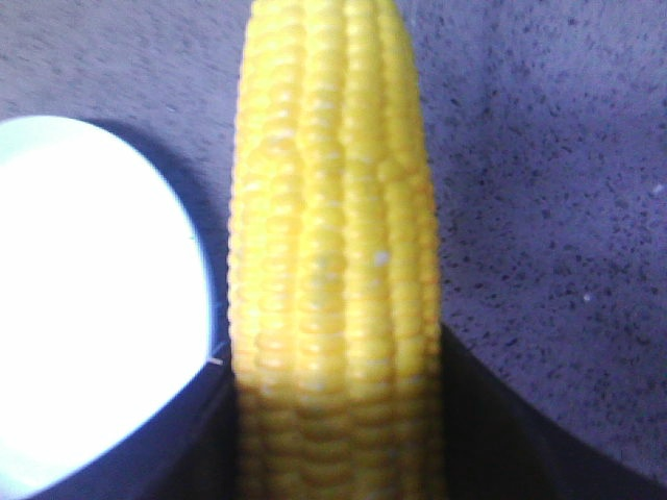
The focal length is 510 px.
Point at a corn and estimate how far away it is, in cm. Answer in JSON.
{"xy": [335, 285], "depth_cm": 8.5}
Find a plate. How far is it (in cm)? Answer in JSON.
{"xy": [107, 309], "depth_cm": 23.5}
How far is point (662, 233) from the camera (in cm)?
17.9
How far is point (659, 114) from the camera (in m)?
0.183
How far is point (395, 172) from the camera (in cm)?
9.2
